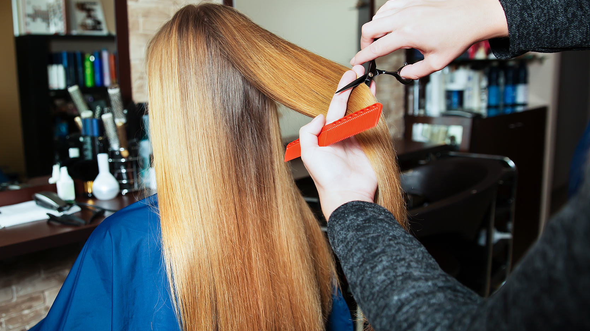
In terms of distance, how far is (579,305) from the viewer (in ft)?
0.97

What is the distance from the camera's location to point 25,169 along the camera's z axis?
172 cm

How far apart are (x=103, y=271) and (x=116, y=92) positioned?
105 centimetres

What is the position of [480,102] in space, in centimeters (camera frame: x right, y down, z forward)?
(141, -48, 327)

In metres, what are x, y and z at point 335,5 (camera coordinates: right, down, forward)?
(0.26, -1.03, 2.76)

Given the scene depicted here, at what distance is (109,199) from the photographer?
5.58 ft

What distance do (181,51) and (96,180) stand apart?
1053 millimetres

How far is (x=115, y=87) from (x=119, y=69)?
173 mm

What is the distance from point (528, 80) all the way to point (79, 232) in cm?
367

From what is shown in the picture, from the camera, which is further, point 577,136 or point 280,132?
point 577,136

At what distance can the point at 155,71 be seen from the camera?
2.87ft

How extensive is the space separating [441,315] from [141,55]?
1.83 m

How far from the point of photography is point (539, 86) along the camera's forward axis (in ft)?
11.9

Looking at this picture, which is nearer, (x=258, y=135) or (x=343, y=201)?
(x=343, y=201)

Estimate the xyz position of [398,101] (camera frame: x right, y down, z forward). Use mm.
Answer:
(737, -454, 3052)

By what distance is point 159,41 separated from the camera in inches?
34.8

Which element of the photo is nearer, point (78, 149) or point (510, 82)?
point (78, 149)

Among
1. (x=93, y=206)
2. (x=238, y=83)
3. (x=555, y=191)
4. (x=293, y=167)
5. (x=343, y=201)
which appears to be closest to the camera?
(x=343, y=201)

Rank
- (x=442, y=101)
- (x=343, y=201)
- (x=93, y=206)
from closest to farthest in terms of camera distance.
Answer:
1. (x=343, y=201)
2. (x=93, y=206)
3. (x=442, y=101)

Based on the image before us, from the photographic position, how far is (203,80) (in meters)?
0.84

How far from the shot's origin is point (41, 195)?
1629mm

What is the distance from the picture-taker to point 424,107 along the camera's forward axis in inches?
123

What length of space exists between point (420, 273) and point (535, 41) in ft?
1.65
